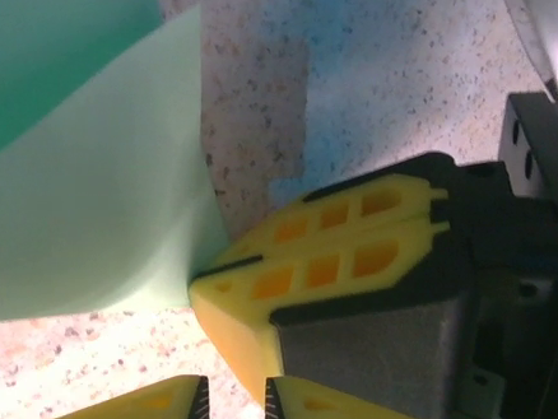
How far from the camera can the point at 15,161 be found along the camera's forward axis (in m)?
0.084

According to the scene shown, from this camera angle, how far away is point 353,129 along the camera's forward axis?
0.513 feet

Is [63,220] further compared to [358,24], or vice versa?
[358,24]

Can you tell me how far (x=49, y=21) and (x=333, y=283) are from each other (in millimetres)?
71

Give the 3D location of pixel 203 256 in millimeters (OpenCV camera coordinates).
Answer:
(-20, 12, 128)

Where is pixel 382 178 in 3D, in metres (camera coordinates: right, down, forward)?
(0.025, -0.007, 0.125)

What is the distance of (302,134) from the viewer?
139 millimetres

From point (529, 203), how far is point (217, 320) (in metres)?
0.070

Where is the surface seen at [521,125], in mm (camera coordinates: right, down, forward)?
(57, -20, 122)

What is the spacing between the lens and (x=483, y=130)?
0.757ft

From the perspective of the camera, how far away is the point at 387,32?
14.9 centimetres

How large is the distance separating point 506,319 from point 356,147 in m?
0.081

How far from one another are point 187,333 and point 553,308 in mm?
89

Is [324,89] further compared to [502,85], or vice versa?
[502,85]

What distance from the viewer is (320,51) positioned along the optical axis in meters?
0.131

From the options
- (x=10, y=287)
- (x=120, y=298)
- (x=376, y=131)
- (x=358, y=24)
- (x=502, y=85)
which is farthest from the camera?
(x=502, y=85)

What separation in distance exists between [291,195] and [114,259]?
0.059m

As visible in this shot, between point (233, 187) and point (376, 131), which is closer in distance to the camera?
point (233, 187)

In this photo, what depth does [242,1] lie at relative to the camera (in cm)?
10.7

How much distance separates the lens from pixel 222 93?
0.369ft

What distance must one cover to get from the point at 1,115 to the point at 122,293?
1.95 inches

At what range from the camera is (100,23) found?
0.086 meters

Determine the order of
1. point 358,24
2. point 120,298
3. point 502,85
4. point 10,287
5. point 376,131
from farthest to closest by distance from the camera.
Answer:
point 502,85 → point 376,131 → point 358,24 → point 120,298 → point 10,287
